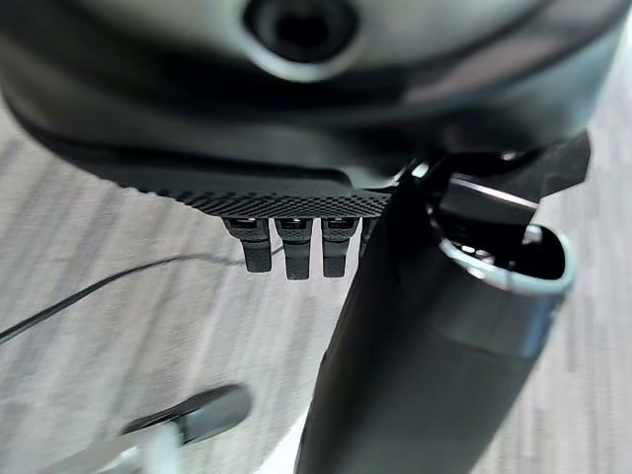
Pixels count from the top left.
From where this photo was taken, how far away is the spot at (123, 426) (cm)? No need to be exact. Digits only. 51
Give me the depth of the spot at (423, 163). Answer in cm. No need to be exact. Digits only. 6
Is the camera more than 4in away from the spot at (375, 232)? No.
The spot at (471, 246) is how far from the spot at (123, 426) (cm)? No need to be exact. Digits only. 66
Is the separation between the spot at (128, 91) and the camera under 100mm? Yes.
